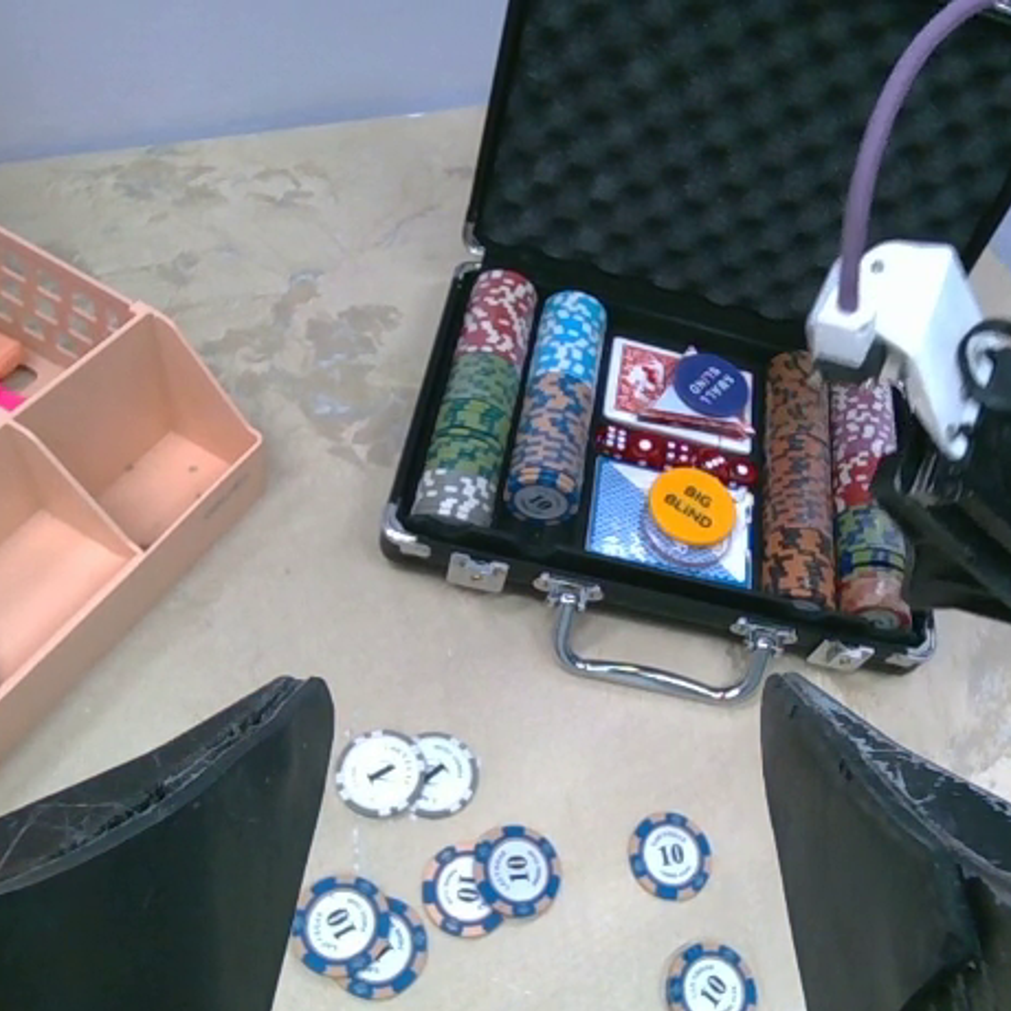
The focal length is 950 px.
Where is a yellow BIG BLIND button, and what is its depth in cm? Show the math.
Location: (691, 500)
Endpoints: (649, 507), (735, 507)
Size in pixels = 735 - 649 = 86 px
Physical size ≈ 4.8 cm
Depth = focal length * physical size / size in pixels = 950 * 4.8 / 86 = 53.0 cm
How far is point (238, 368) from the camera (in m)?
0.53
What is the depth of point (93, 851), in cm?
7.9
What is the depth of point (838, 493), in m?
0.54
